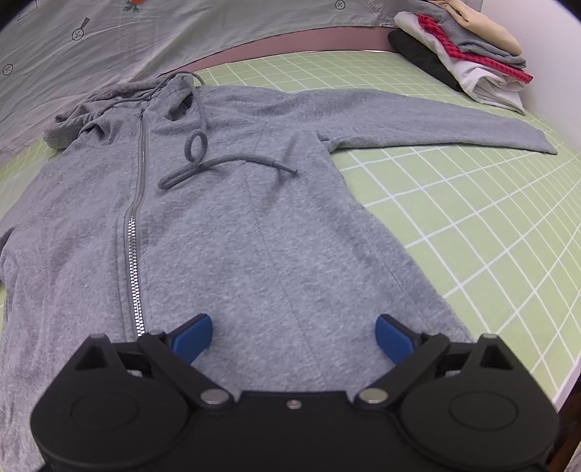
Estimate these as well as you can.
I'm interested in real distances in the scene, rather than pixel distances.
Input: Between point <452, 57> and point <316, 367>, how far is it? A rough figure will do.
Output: 60 centimetres.
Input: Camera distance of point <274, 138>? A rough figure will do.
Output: 24 centimetres.
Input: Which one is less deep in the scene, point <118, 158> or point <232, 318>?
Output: Point <232, 318>.
